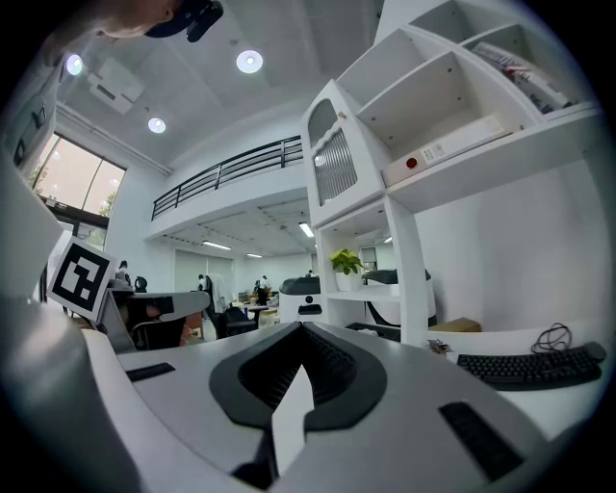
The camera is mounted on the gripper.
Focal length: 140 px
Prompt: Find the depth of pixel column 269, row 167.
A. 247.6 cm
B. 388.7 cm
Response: A. 247.6 cm

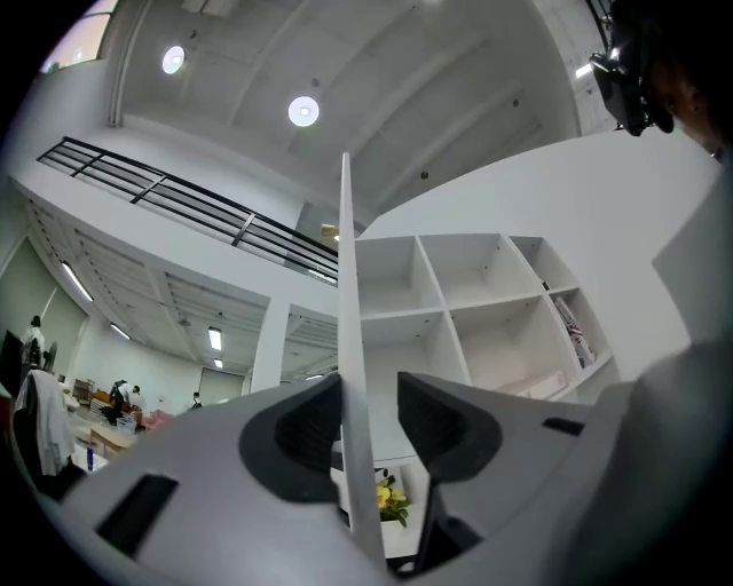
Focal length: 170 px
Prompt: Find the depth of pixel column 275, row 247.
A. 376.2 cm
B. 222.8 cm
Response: B. 222.8 cm

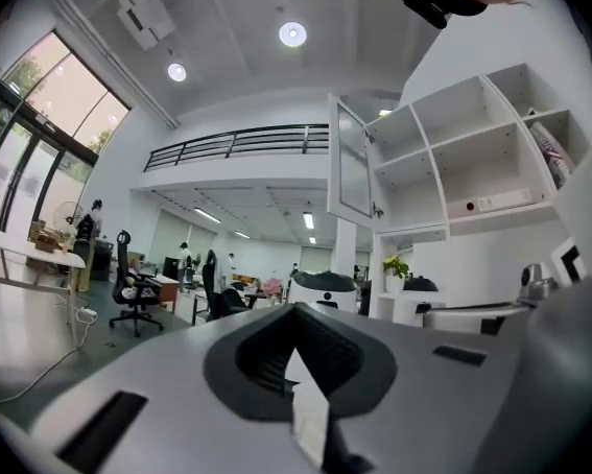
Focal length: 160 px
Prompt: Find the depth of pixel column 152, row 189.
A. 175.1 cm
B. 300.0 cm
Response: B. 300.0 cm

